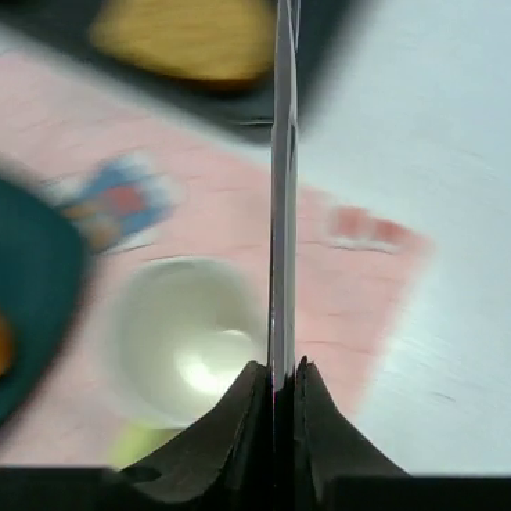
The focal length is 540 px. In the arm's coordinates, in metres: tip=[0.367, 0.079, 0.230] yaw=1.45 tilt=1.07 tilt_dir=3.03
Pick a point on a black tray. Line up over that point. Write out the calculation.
Black tray: pixel (54, 9)
Where the gripper would land: (301, 399)
Gap right in the image ≈ -0.188 m
Gap up in the image ≈ 0.287 m
Image right, in the arm's axes = (cos(yaw), sin(yaw)) = (cos(1.45), sin(1.45)) = (0.121, 0.993)
Image up, in the arm's axes = (-sin(yaw), cos(yaw)) = (-0.993, 0.121)
Move = gap right × image right + gap up × image up = -0.188 × (0.121, 0.993) + 0.287 × (-0.993, 0.121) = (-0.308, -0.152) m
Target = tip + move = (0.367, 0.079) + (-0.308, -0.152) = (0.059, -0.073) m
Distance to move = √((-0.308)² + (-0.152)²) = 0.343 m
Lined up to begin with (within 0.02 m)? 0.343 ≥ 0.02, so no
